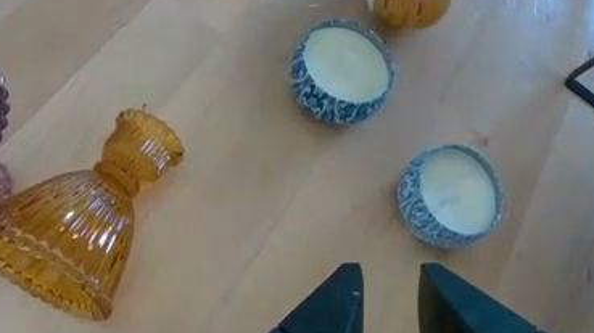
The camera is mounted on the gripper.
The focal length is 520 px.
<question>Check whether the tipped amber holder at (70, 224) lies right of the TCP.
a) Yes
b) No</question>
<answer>b</answer>
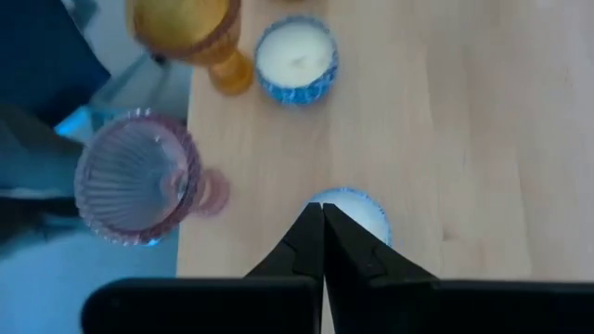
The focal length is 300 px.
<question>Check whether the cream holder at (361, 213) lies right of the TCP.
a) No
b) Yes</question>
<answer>b</answer>
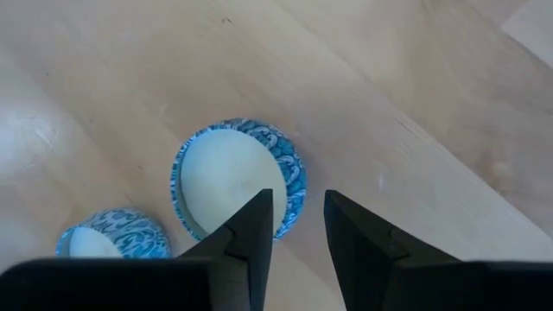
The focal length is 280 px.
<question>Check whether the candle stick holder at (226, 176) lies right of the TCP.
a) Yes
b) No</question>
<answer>b</answer>
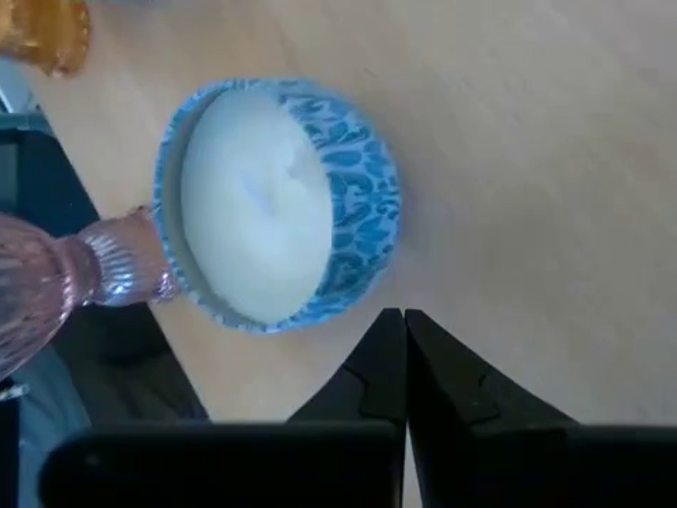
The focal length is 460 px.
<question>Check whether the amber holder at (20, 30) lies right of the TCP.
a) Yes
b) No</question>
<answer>b</answer>
